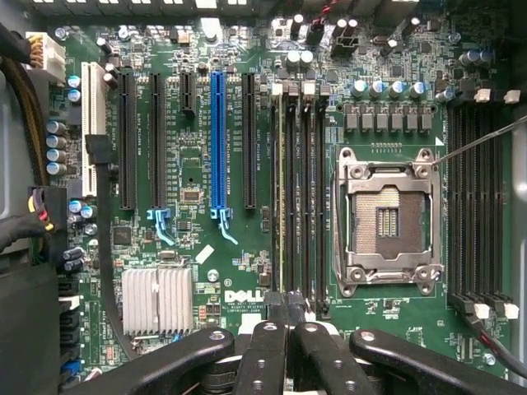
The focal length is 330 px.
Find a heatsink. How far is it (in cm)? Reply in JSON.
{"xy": [156, 294], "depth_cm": 21.4}
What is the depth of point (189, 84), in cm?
21.1
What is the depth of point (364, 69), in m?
0.225
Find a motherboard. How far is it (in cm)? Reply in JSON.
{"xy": [266, 110], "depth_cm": 22.3}
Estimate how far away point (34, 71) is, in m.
0.198
